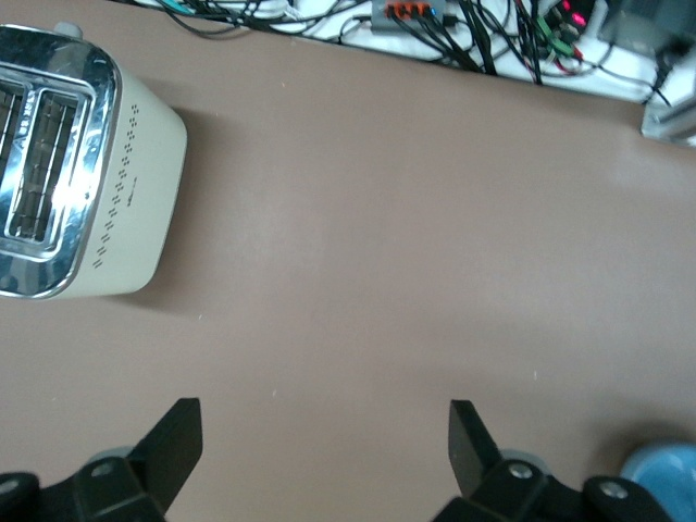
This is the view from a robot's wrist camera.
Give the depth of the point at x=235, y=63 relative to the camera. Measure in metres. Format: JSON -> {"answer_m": 0.557}
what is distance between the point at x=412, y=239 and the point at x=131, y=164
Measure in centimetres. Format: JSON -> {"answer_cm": 33.5}
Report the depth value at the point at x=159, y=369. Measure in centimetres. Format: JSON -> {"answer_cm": 55.5}
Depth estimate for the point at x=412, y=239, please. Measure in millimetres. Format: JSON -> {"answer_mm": 550}
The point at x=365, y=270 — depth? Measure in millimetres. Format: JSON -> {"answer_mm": 550}
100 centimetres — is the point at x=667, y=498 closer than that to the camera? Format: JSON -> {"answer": true}
